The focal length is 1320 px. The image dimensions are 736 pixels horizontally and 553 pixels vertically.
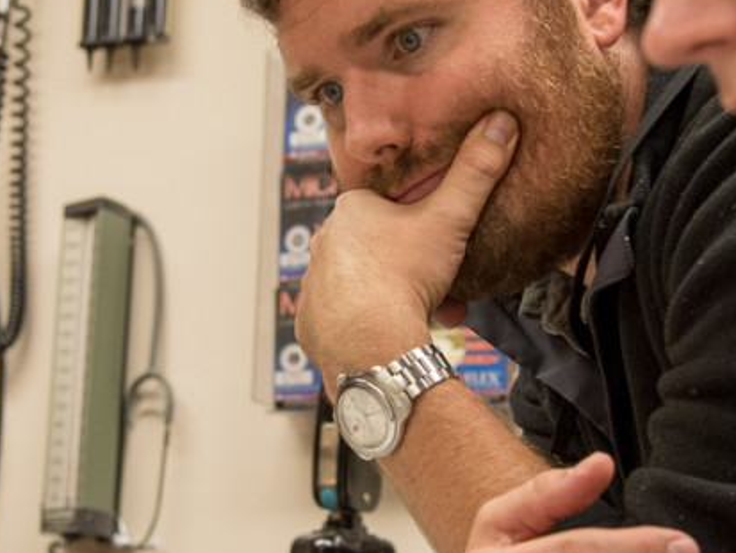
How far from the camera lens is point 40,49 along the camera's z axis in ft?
8.32

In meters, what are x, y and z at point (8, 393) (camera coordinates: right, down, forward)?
(-0.66, 0.21, 2.37)

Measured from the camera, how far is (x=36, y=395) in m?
2.36

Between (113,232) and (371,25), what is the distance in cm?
109

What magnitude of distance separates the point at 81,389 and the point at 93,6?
0.74 metres

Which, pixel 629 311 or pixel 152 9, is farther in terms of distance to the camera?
pixel 152 9

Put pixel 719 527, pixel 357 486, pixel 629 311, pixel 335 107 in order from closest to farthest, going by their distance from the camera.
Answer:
pixel 719 527 → pixel 629 311 → pixel 335 107 → pixel 357 486

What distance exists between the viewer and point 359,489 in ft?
5.95

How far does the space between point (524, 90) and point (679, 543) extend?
67cm

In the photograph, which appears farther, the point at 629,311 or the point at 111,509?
the point at 111,509

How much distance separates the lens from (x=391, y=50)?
1.39m

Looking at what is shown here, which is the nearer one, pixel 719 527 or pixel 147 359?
pixel 719 527

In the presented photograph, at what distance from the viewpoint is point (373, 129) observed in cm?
139

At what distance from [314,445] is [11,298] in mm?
701

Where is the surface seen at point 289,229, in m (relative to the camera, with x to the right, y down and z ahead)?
(-0.14, -0.08, 2.28)

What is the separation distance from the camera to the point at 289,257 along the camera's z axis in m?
2.28

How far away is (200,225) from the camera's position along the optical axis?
7.86 ft

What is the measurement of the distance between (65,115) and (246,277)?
0.50 metres

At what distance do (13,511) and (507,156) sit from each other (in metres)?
1.34

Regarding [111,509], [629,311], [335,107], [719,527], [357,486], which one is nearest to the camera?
[719,527]

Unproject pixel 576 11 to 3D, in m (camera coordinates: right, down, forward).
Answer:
(0.22, -0.28, 1.42)

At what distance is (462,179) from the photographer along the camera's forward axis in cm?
137

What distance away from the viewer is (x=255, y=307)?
2319 mm
